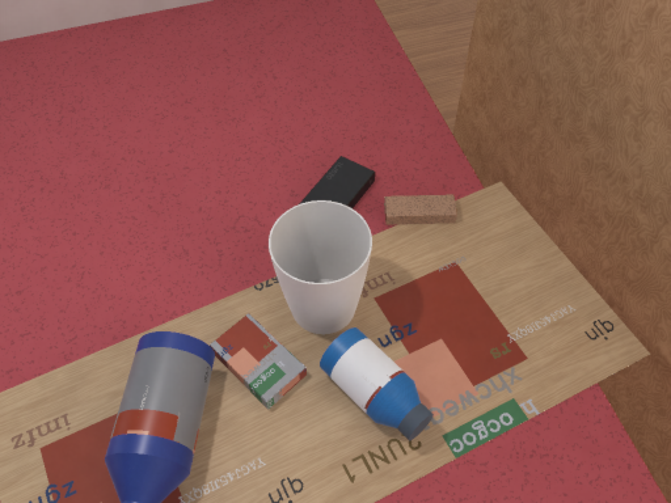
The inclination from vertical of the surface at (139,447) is 88 deg.
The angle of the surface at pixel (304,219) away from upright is 4 deg.
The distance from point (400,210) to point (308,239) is 13 cm.
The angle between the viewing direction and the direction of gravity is 35 deg.
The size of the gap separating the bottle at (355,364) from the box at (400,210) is 15 cm.
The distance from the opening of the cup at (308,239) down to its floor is 11 cm.
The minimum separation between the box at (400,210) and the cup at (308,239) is 8 cm.
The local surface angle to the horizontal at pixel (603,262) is 90 deg.
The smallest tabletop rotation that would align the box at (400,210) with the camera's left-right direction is 1 deg.
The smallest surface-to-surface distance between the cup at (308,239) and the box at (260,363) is 3 cm.
